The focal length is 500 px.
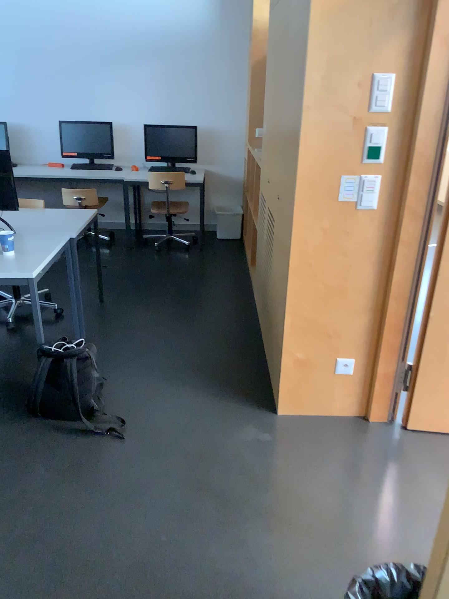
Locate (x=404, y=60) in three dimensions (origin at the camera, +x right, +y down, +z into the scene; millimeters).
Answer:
(720, -922, 1979)

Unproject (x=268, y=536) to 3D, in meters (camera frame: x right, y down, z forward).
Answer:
(0.17, 0.92, 1.89)

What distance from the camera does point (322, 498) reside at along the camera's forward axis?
6.78ft

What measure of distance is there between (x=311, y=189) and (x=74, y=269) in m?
2.28

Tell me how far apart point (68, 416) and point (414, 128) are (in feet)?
6.78

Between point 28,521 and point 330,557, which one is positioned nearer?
point 330,557

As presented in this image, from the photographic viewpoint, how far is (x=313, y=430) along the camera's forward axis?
2492 millimetres

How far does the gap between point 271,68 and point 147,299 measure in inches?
76.2

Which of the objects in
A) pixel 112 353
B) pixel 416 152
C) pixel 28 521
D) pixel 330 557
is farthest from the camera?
pixel 112 353

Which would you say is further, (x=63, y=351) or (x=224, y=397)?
(x=224, y=397)

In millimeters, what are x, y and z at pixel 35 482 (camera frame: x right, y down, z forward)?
(-801, 803, 2115)

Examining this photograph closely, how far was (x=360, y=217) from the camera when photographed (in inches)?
87.4

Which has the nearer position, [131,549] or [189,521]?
[131,549]

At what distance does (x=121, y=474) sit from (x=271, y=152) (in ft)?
6.83

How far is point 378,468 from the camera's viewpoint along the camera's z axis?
2254 millimetres

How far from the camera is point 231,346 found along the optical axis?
10.8 ft

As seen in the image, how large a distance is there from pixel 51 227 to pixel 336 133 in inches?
76.1

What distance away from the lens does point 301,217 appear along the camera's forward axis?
7.31 feet

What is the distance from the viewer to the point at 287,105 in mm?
2740

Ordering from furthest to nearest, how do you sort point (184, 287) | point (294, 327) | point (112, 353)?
point (184, 287) > point (112, 353) > point (294, 327)

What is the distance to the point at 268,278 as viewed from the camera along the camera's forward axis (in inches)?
124

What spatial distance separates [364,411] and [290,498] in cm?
73

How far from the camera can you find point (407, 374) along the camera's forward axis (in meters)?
2.47
